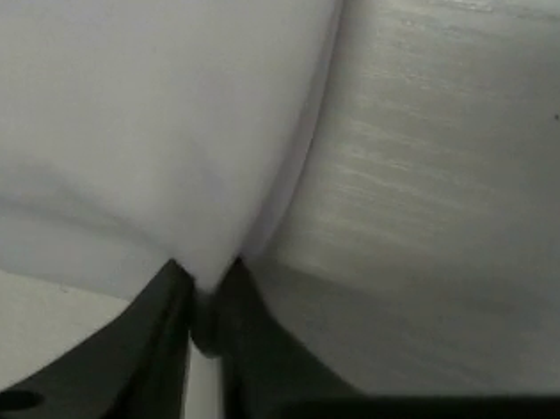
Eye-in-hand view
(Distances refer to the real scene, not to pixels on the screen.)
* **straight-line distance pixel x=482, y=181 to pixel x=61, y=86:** 9.3 centimeters
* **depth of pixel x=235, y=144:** 14.1 centimeters
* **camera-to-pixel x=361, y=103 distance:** 13.3 centimeters
